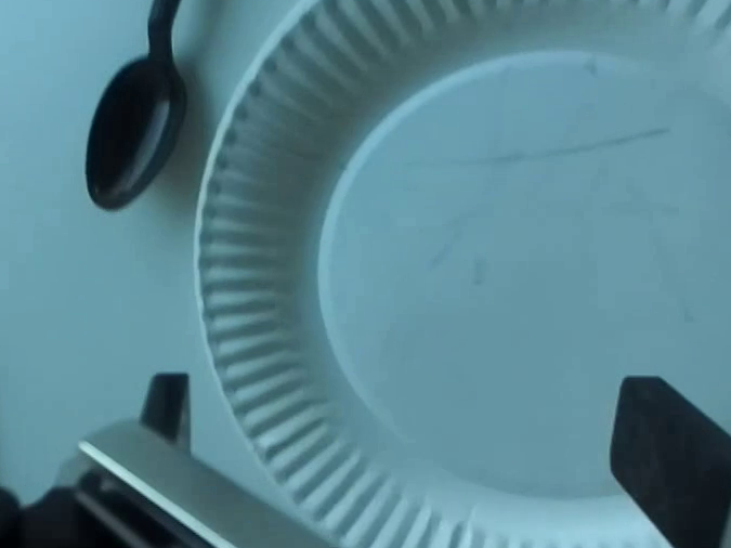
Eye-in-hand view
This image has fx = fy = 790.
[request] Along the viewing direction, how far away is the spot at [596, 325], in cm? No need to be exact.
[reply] 25 centimeters
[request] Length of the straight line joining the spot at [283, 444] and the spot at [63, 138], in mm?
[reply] 148 millimeters
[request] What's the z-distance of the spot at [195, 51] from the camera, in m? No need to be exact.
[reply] 0.28 meters
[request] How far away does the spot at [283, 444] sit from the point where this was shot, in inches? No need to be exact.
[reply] 11 inches
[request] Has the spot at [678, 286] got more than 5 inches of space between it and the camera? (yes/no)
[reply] yes
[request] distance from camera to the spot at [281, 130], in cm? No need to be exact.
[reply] 26 centimeters
